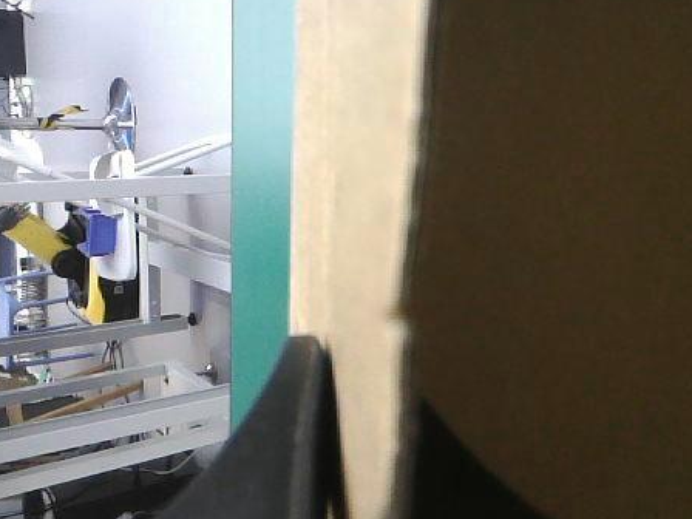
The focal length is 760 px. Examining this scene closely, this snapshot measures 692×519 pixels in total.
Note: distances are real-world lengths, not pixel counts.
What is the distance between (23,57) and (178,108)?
7.781ft

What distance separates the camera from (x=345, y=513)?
0.300 ft

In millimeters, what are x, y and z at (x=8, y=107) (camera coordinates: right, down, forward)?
(-2077, -938, 4624)

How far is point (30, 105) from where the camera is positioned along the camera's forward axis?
183.49 inches

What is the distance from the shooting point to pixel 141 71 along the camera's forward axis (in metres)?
3.225

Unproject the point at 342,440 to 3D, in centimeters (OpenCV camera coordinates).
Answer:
(-0.1, 2.3, 9.9)

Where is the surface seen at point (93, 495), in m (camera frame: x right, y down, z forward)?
(-0.930, 0.861, 2.911)

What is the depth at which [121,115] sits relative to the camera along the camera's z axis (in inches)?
133.43

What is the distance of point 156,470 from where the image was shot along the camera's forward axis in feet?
10.006

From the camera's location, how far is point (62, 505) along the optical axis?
9.306 ft

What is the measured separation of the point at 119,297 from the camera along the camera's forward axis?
3187 millimetres

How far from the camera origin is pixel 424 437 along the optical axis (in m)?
0.087

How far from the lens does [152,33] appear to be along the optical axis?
3088 millimetres

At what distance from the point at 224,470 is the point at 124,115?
3.494m
